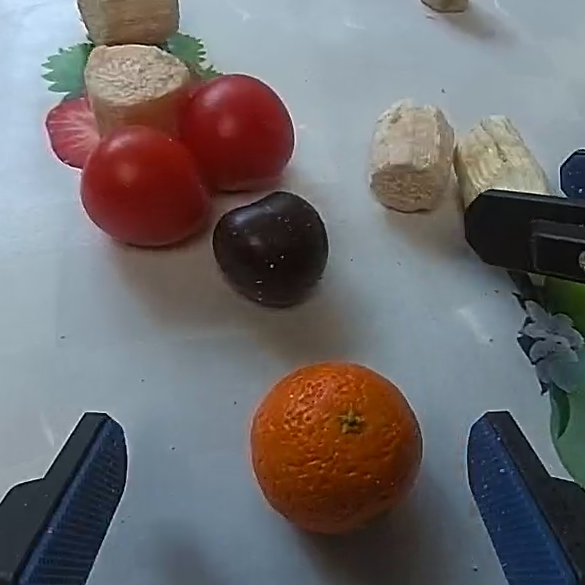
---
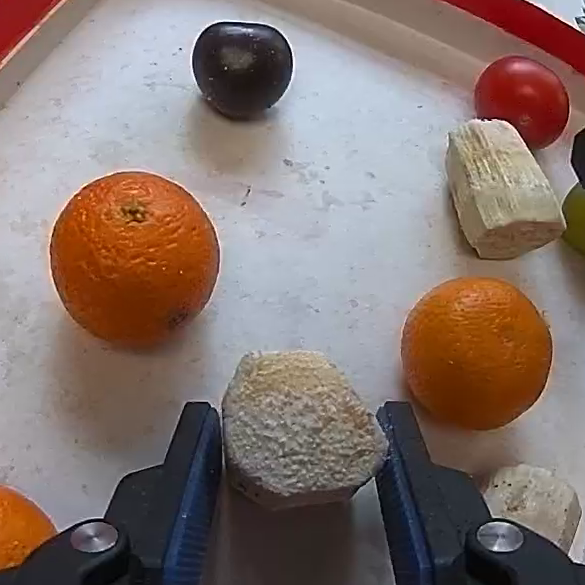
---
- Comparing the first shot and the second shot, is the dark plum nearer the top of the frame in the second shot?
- Yes
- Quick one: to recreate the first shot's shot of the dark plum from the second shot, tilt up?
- Yes
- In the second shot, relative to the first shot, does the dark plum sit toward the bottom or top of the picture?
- Top
